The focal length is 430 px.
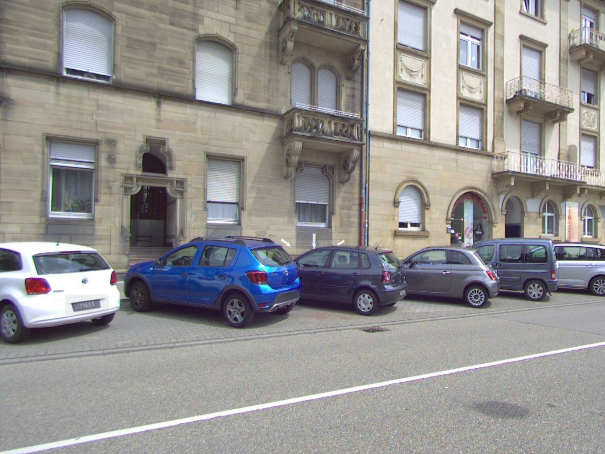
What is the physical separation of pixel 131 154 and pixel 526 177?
1763 centimetres

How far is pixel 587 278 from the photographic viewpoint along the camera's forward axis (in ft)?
44.0

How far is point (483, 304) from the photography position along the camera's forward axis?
10862 mm

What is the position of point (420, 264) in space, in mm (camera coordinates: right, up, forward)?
(3222, -978, 11492)

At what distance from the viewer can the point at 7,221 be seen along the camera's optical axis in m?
12.0

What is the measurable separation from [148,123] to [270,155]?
3892mm

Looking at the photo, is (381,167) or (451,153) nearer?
(381,167)

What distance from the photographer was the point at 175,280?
8954 mm

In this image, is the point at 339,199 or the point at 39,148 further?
the point at 339,199

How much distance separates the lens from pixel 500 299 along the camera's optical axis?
11562 millimetres

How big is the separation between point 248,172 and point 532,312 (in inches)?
374

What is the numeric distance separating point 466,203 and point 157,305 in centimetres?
1485

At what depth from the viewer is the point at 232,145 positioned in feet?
47.5

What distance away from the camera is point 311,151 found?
1572cm

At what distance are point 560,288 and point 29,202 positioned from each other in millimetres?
16202

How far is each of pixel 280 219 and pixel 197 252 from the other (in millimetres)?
6486

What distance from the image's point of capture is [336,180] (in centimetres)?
1614

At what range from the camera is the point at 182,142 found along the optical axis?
13.8 m

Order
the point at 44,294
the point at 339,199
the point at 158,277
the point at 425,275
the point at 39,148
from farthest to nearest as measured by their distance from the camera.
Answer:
1. the point at 339,199
2. the point at 39,148
3. the point at 425,275
4. the point at 158,277
5. the point at 44,294

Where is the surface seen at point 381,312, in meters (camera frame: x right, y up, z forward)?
(1.81, -1.87, 9.65)

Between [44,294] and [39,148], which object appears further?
[39,148]

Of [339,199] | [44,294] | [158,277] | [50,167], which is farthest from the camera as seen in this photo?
[339,199]

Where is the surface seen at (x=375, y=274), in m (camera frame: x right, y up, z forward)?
(1.63, -1.01, 9.49)
